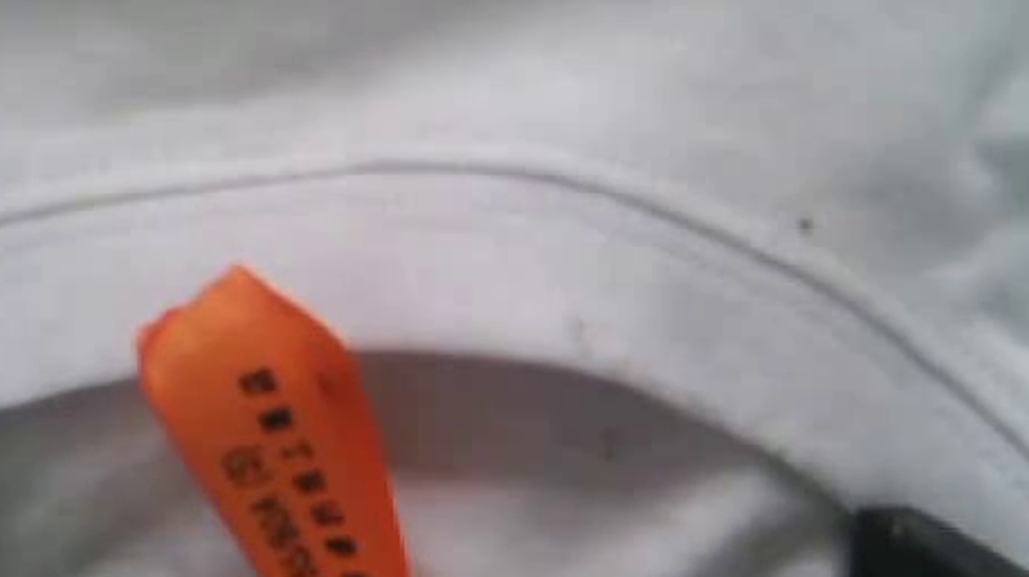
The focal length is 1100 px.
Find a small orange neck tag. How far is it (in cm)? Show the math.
Location: (293, 479)
Edge pixels: (234, 534), (380, 441)
Size in pixels = √((380 - 234)² + (534 - 441)²) = 173 px
Actual size ≈ 1.7 cm
Depth = focal length · actual size / size in pixels = 1100 · 1.7 / 173 = 10.8 cm
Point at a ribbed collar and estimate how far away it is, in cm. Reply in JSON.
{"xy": [423, 243], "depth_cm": 11.0}
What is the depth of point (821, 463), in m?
0.114
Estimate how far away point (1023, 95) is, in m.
0.111
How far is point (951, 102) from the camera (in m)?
0.111
